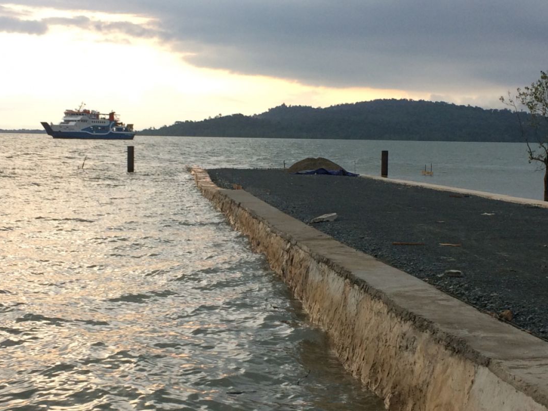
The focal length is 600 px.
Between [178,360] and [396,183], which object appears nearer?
[178,360]

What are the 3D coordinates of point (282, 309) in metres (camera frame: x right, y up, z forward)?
(0.10, -1.16, 6.71)

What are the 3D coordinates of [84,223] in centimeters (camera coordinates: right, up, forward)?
(-420, -39, 1335)

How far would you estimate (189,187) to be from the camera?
23728 mm

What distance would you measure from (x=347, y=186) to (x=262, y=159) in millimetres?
45742

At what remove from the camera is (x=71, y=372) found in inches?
186

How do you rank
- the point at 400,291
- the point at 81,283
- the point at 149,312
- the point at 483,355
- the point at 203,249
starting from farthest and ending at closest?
the point at 203,249, the point at 81,283, the point at 149,312, the point at 400,291, the point at 483,355

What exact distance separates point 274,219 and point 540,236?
4.02m

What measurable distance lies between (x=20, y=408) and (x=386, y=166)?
83.3 feet

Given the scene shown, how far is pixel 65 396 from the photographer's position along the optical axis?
4.29 meters

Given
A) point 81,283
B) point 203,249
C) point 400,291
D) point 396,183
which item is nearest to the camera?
point 400,291

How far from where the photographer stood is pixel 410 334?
4001 mm

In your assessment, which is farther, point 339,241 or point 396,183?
point 396,183

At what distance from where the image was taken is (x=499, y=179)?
56754 mm

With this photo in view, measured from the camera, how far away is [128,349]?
526 centimetres

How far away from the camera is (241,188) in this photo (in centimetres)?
1803

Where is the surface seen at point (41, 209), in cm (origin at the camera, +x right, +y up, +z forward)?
(-623, -12, 1612)

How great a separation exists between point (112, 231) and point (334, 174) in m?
14.2

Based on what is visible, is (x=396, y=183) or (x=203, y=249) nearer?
(x=203, y=249)

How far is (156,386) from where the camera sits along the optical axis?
4518 millimetres

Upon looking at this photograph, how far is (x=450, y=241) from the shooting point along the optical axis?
804 centimetres

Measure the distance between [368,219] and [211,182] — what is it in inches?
468

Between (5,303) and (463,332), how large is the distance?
16.6 feet
